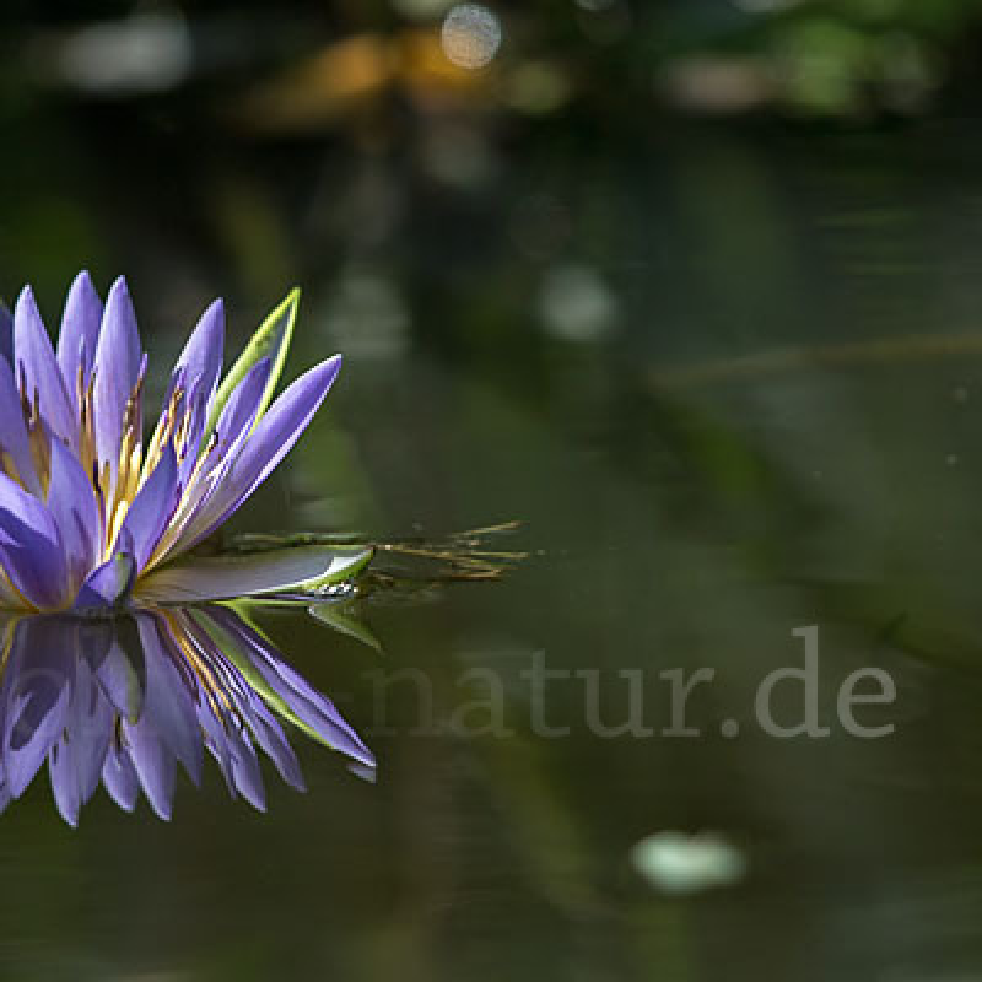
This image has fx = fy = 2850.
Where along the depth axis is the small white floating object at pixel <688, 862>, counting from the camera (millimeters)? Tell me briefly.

Close to 474 millimetres.

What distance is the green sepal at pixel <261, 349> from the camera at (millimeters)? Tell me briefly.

Roughly 576 millimetres from the viewpoint.

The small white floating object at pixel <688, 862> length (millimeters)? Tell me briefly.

Best guess, 19 millimetres.

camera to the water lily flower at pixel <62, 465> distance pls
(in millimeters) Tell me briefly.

Roughly 530 millimetres from the viewpoint.

